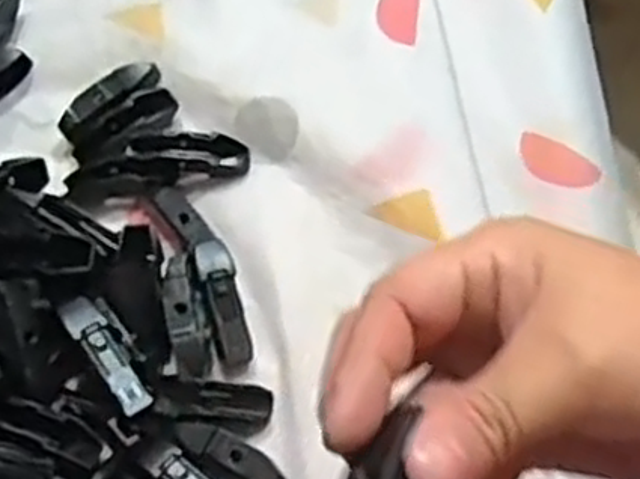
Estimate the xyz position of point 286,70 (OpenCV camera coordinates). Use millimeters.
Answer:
(-15, -80, 452)

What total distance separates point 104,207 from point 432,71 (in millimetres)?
163

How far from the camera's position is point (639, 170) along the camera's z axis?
69.7 centimetres

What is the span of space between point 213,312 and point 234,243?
3.7 cm

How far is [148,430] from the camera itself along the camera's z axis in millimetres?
391

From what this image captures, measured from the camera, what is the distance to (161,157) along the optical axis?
17.10 inches

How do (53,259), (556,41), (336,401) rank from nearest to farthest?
(336,401) < (53,259) < (556,41)

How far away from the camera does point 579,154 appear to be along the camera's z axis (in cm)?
41.1

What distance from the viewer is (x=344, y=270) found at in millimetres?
417

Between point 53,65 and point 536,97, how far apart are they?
0.233 metres

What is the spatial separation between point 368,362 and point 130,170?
24.5 cm

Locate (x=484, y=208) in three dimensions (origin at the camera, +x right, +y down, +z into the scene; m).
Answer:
(0.071, -0.013, 0.408)

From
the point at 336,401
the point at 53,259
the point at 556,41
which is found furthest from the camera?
the point at 556,41

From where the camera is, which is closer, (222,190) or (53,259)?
(53,259)

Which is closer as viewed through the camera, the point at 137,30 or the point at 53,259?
the point at 53,259

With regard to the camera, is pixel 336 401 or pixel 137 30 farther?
pixel 137 30

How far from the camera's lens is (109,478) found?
15.20 inches

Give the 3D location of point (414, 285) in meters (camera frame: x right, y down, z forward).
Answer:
(0.024, 0.011, 0.239)

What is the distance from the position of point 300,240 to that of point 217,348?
6.0cm

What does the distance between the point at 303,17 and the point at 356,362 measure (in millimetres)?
279

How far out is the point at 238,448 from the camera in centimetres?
38.5

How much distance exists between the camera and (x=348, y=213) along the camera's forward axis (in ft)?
1.396

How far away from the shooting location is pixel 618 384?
0.227 m
